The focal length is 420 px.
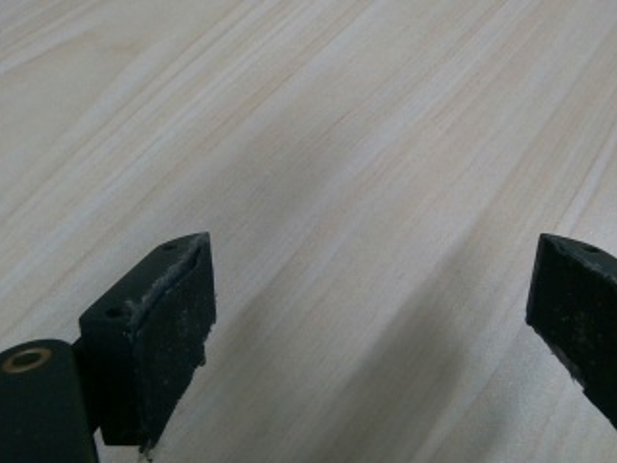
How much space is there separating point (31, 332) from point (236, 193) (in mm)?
68

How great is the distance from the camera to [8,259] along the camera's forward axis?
0.13m

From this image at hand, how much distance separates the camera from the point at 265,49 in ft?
0.51

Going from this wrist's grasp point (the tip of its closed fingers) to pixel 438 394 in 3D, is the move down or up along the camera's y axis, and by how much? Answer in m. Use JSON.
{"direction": "down", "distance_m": 0.038}

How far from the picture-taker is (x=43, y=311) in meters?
0.12

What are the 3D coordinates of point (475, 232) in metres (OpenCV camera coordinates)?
(0.054, 0.000, 0.131)

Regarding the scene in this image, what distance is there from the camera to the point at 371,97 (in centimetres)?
14.9

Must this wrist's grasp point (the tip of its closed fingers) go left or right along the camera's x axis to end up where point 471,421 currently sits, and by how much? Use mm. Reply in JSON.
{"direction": "right", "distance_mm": 27}

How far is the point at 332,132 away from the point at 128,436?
10.7cm

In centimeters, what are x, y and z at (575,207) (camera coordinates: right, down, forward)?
(9.0, -0.8, 13.5)

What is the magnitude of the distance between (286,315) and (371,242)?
0.112 ft

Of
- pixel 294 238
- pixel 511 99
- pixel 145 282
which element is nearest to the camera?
pixel 145 282

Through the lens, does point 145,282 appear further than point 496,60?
No

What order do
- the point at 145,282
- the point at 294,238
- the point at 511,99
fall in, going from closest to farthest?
the point at 145,282
the point at 294,238
the point at 511,99

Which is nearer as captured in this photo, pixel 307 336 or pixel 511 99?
pixel 307 336

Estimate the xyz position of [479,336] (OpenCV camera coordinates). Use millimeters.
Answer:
(50, 31, 119)

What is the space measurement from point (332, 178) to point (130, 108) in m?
0.07

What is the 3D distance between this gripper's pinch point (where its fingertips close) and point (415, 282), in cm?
2.1

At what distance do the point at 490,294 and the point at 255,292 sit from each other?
0.07 m

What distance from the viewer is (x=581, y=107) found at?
15.0 cm

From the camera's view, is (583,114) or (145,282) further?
(583,114)

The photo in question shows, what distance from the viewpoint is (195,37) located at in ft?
0.52

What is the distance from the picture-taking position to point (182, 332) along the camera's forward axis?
8.0 cm

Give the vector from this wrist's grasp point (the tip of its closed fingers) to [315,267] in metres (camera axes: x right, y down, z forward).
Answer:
(-0.015, 0.003, 0.014)

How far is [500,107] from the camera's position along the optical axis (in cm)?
14.9

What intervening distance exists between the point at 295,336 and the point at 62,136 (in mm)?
100

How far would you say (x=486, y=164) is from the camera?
0.14 metres
